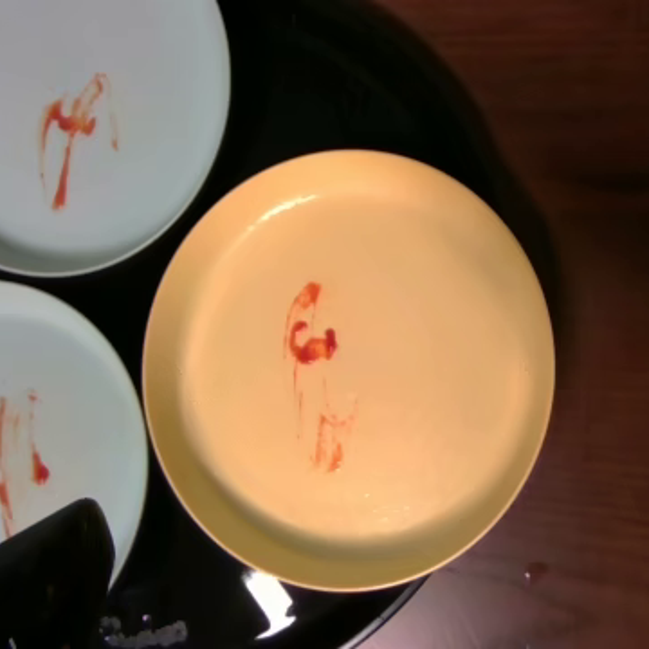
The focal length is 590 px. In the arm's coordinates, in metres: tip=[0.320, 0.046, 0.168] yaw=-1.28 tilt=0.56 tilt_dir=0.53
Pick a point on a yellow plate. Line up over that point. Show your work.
Yellow plate: at (348, 357)
Spot straight below the gripper: (437, 444)
Error right in the picture ≈ -0.040 m
Error up in the picture ≈ 0.037 m
Picture right, in the arm's axes = (cos(yaw), sin(yaw)) = (cos(-1.28), sin(-1.28)) = (0.287, -0.958)
Picture up, in the arm's axes = (-sin(yaw), cos(yaw)) = (0.958, 0.287)
Move = error right × picture right + error up × picture up = -0.040 × (0.287, -0.958) + 0.037 × (0.958, 0.287) = (0.024, 0.049) m
New position = tip + move = (0.320, 0.046) + (0.024, 0.049) = (0.344, 0.095) m
Distance to move = √(0.024² + 0.049²) = 0.055 m
Already lined up (within 0.02 m)? 0.055 ≥ 0.02, so no
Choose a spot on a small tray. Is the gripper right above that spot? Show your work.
Small tray: at (341, 83)
Spot straight below the gripper: (437, 444)
Error right in the picture ≈ -0.047 m
Error up in the picture ≈ 0.171 m
Picture right, in the arm's axes = (cos(yaw), sin(yaw)) = (cos(-1.28), sin(-1.28)) = (0.287, -0.958)
Picture up, in the arm's axes = (-sin(yaw), cos(yaw)) = (0.958, 0.287)
Move = error right × picture right + error up × picture up = -0.047 × (0.287, -0.958) + 0.171 × (0.958, 0.287) = (0.150, 0.094) m
New position = tip + move = (0.320, 0.046) + (0.150, 0.094) = (0.470, 0.140) m
Distance to move = √(0.150² + 0.094²) = 0.177 m
Lined up (within 0.02 m)? 0.177 ≥ 0.02, so no
